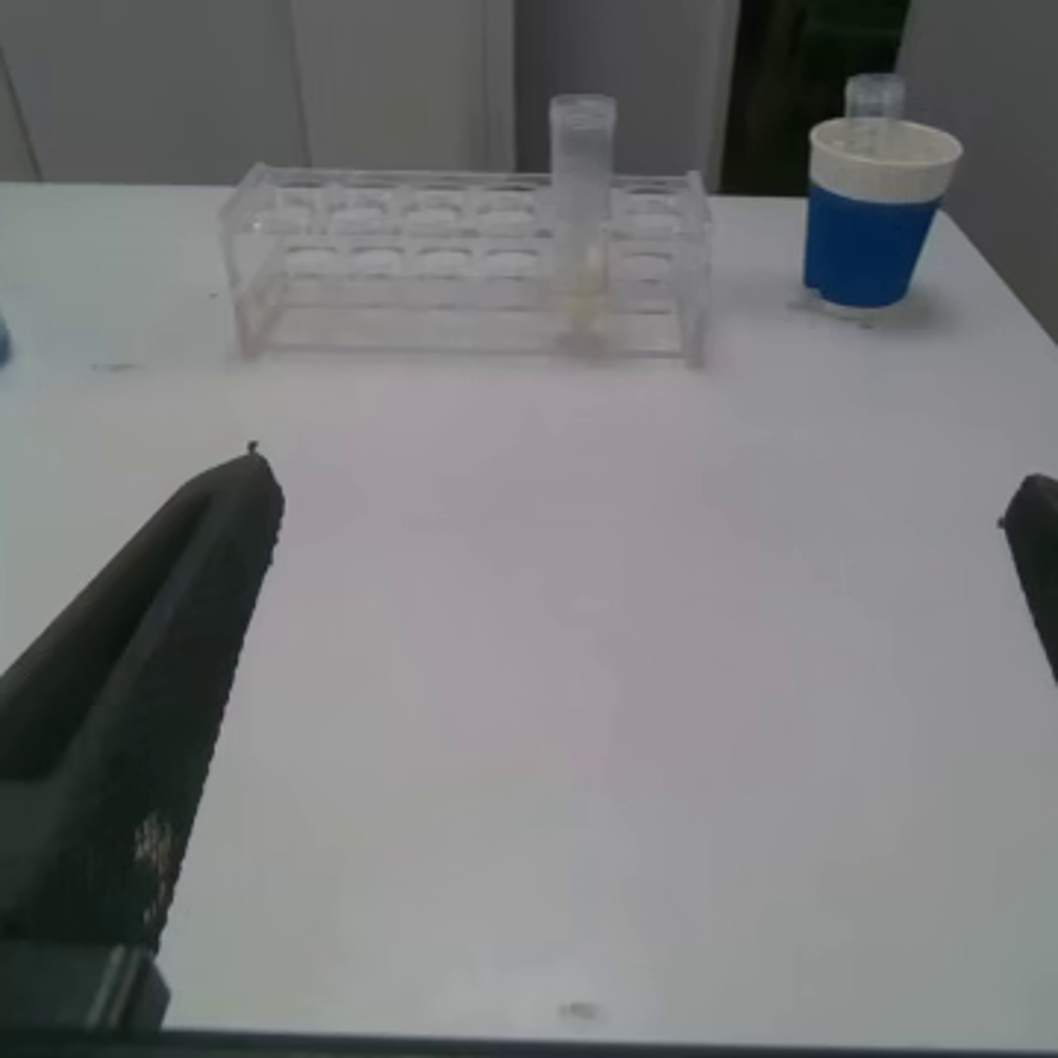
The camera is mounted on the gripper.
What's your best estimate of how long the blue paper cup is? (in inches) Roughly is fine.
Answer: 4 in
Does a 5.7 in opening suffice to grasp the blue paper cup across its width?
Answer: yes
